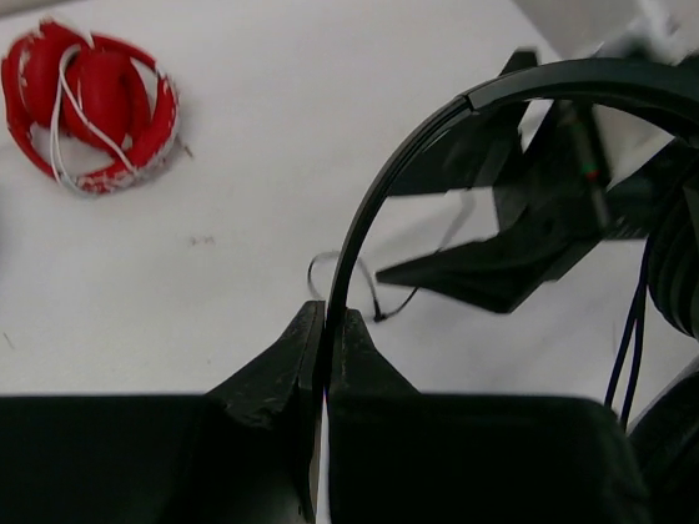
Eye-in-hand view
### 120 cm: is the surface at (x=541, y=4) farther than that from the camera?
no

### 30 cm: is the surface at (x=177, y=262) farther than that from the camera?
yes

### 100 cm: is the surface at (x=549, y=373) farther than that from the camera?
no

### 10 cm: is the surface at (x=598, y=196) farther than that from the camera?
yes

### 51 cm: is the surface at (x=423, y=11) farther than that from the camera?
yes

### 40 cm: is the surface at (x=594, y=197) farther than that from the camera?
no

